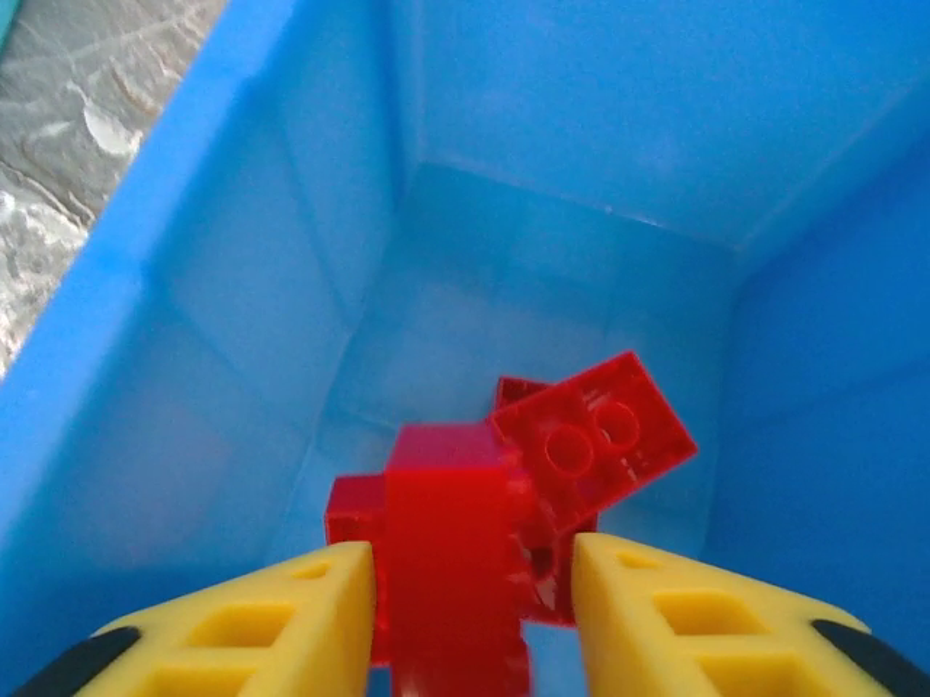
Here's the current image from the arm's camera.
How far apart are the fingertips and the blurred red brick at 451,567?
About 12 millimeters

